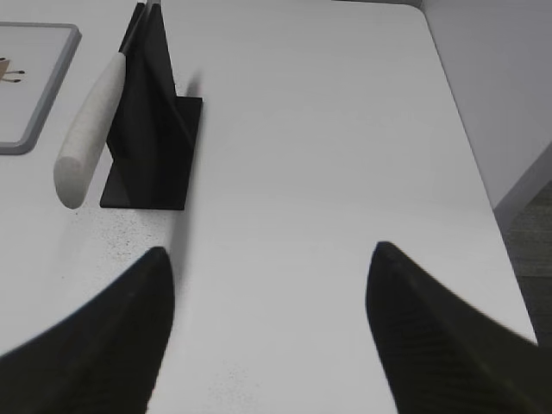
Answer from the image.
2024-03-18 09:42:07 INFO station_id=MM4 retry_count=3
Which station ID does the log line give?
The log line gives the station ID as MM4.
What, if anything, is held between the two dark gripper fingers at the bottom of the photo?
Nothing
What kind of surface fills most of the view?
Most of the view is a plain, flat white surface, like a tabletop.
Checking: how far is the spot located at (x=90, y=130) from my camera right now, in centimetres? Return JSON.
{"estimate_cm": 25.9}
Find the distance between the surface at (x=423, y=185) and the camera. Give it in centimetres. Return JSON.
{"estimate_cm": 43.5}
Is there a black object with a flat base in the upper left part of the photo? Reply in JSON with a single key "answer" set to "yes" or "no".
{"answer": "yes"}
